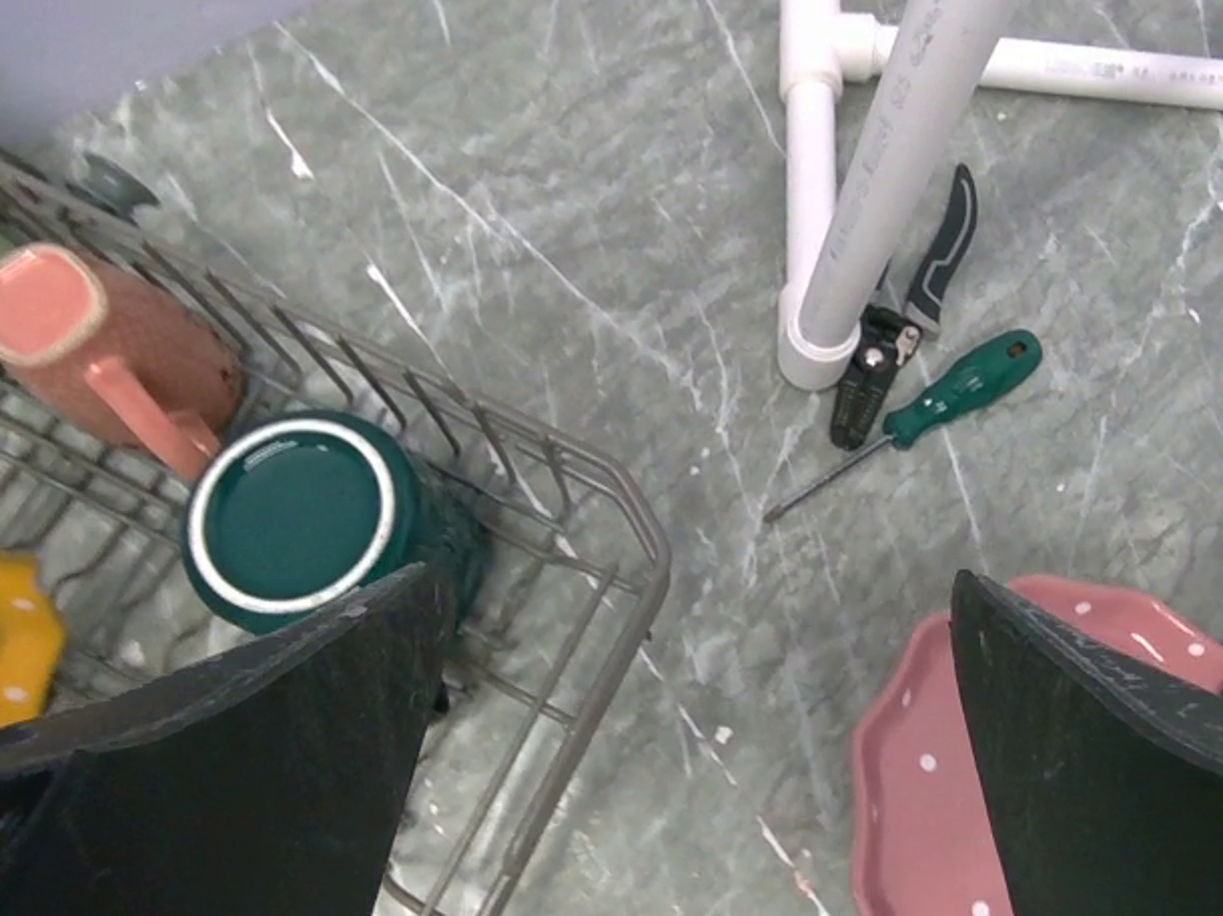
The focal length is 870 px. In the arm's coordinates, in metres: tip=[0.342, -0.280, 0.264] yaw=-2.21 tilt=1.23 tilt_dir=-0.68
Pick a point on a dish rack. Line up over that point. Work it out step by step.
Dish rack: at (1, 476)
Going straight down, the gripper lands at: (665, 712)
Gap right in the picture ≈ -0.304 m
Gap up in the picture ≈ 0.098 m
Picture right, in the arm's axes = (cos(yaw), sin(yaw)) = (cos(-2.21), sin(-2.21)) = (-0.597, -0.803)
Picture up, in the arm's axes = (-sin(yaw), cos(yaw)) = (0.803, -0.597)
Move = gap right × picture right + gap up × picture up = -0.304 × (-0.597, -0.803) + 0.098 × (0.803, -0.597) = (0.260, 0.186) m
Goal = tip + move = (0.342, -0.280) + (0.260, 0.186) = (0.602, -0.094) m
Distance to move = √(0.260² + 0.186²) = 0.320 m
Already lined up (within 0.02 m)? 0.320 ≥ 0.02, so no
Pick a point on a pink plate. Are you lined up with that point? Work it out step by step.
Pink plate: at (927, 870)
Going straight down, the gripper lands at: (665, 712)
Gap right in the picture ≈ 0.091 m
Gap up in the picture ≈ -0.059 m
Picture right, in the arm's axes = (cos(yaw), sin(yaw)) = (cos(-2.21), sin(-2.21)) = (-0.597, -0.803)
Picture up, in the arm's axes = (-sin(yaw), cos(yaw)) = (0.803, -0.597)
Move = gap right × picture right + gap up × picture up = 0.091 × (-0.597, -0.803) + (-0.059) × (0.803, -0.597) = (-0.102, -0.038) m
Goal = tip + move = (0.342, -0.280) + (-0.102, -0.038) = (0.240, -0.318) m
Distance to move = √((-0.102)² + (-0.038)²) = 0.109 m
Lined up (within 0.02 m)? 0.109 ≥ 0.02, so no
